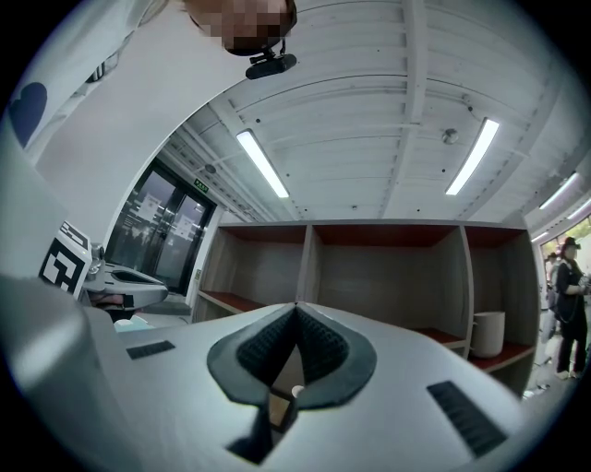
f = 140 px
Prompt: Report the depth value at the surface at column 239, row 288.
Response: Roughly 44.7 cm.

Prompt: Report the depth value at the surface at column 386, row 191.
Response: Roughly 220.2 cm.

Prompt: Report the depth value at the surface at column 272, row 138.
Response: Roughly 172.3 cm.

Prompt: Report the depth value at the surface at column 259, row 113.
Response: Roughly 138.3 cm.

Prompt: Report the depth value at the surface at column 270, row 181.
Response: Roughly 193.8 cm.

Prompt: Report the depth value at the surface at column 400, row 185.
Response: Roughly 178.4 cm.

